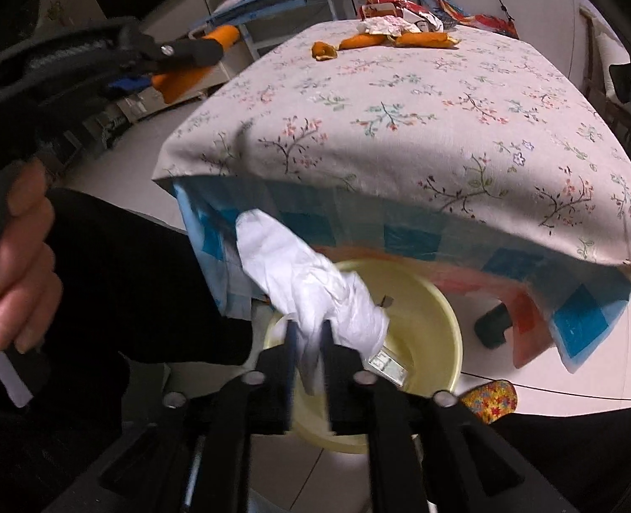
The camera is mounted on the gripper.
Distance of the spot at pixel (305, 446) from the lens? -> I'd say 15.6 inches.
Please report the distance between the lens and the yellow bin at (435, 302). -> It's 10.1 inches away.
How far away from the viewer does the spot at pixel (381, 389) sit? -> Looks like 2.7 inches.
What distance is the spot at pixel (240, 174) from the camera at? -> The depth is 8.4 inches.
What's the range from the camera to the spot at pixel (267, 144)? -> Approximately 7.1 inches.
Is the spot at pixel (504, 354) farther from the camera than the spot at pixel (320, 70)? Write 1 for yes and 0 for no. -> 1
